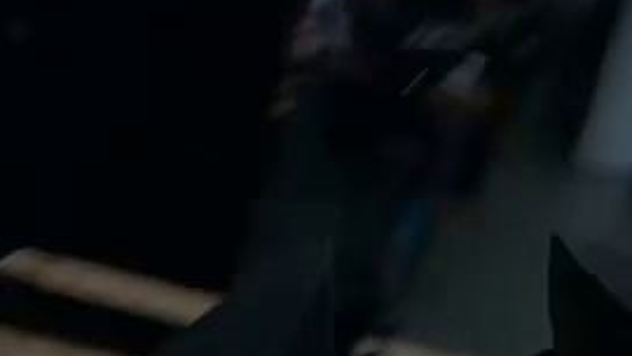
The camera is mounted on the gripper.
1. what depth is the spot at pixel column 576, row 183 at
The depth is 198.8 inches.
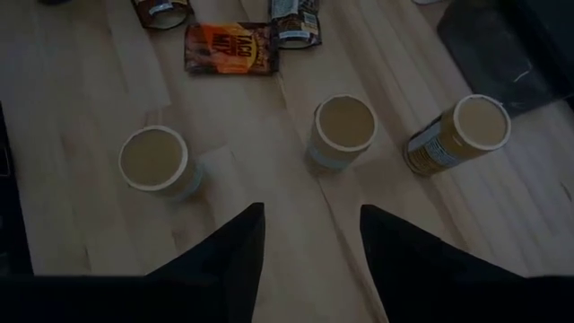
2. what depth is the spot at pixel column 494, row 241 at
The depth is 14.2 inches.
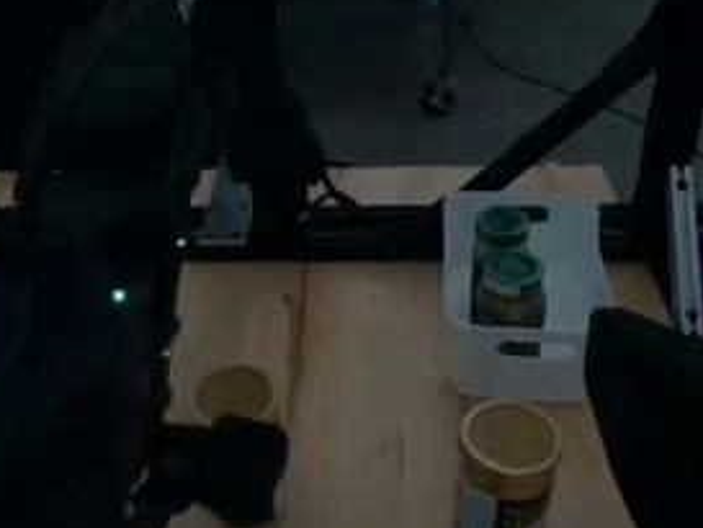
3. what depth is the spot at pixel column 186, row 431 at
The depth is 17.0 inches.
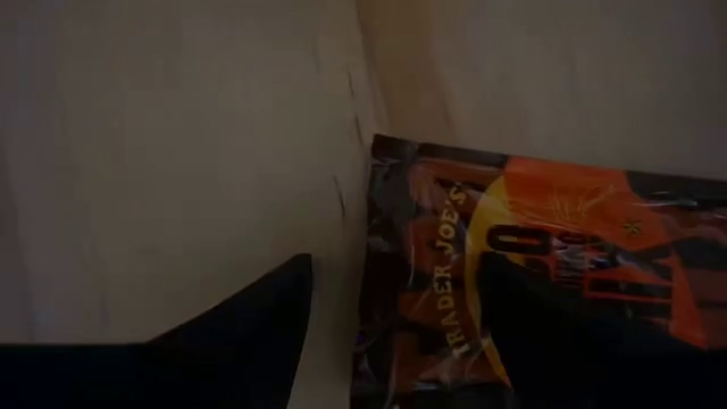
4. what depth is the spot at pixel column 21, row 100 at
The depth is 4.1 inches.
